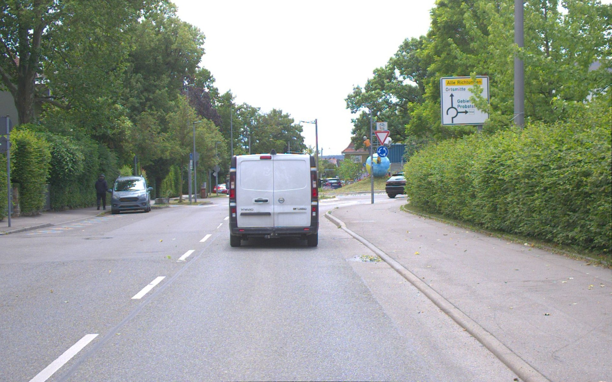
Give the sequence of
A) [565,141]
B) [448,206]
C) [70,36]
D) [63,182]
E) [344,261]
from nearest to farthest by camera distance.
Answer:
1. [344,261]
2. [565,141]
3. [448,206]
4. [63,182]
5. [70,36]

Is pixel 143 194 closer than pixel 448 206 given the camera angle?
No

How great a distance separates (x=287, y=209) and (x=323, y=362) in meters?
12.9

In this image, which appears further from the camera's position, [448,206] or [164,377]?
[448,206]

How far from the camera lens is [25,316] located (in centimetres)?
1170

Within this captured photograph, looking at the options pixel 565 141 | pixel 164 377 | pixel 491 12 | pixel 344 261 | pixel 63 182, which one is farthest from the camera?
pixel 63 182

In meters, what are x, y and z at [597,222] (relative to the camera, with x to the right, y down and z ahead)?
(4.81, 0.58, 17.91)

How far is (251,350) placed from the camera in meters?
9.31

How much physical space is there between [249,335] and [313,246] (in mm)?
11509

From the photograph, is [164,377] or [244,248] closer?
[164,377]

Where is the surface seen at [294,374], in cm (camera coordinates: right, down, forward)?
(-7, 141, 823)

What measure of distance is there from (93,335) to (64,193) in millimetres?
39256

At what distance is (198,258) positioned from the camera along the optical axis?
61.9ft

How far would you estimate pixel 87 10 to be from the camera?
2136 inches

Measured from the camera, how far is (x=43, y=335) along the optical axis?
33.4ft

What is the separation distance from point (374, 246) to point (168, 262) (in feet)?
16.8

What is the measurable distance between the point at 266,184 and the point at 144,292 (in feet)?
27.0

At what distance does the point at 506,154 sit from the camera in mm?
24370

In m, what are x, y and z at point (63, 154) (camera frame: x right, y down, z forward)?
(-10.55, -1.41, 47.92)

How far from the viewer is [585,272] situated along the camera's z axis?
593 inches

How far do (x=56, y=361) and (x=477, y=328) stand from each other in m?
4.02

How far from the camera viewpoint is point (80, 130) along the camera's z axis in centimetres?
5432

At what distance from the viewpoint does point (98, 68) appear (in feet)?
198
